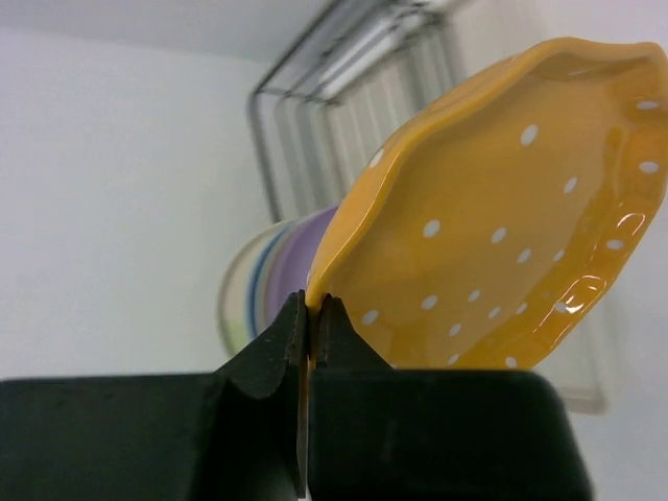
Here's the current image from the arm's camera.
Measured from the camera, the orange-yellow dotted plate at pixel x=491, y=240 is 16.8 centimeters away.
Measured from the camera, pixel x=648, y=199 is 18.7 centimeters away.
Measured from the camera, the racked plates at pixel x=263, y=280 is 37.6 centimeters away.
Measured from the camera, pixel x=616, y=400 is 35.5 centimeters away.
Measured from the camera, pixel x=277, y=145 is 57.2 centimeters away.
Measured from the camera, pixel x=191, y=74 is 57.7 centimeters away.
